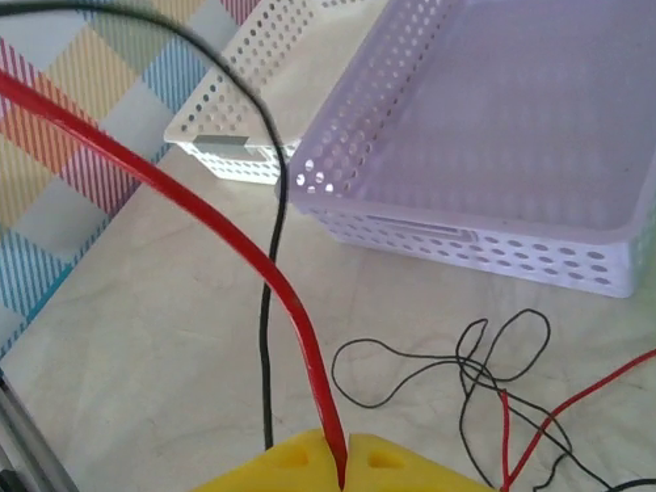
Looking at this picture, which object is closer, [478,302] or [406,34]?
[478,302]

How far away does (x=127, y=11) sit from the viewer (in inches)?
26.74

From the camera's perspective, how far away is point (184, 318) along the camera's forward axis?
19.75 inches

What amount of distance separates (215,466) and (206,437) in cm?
2.8

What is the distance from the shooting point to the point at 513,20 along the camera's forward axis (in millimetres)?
498

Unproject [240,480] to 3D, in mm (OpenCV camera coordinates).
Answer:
(-12, 34, 72)

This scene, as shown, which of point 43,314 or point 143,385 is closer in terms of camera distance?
point 143,385

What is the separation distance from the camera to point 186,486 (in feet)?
1.276

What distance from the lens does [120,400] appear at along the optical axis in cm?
48.1

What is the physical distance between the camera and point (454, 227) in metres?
0.298

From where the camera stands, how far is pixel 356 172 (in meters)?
0.462

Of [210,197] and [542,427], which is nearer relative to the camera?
[542,427]

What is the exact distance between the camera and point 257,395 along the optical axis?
0.403 metres

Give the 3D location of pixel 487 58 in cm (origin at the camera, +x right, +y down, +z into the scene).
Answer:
(14.9, -17.6, 48.7)

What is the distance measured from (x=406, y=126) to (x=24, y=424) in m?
0.500

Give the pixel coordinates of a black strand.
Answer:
[265,332]

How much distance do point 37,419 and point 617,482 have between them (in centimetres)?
53.1

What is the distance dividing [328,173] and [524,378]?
224 mm

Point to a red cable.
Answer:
(183, 194)
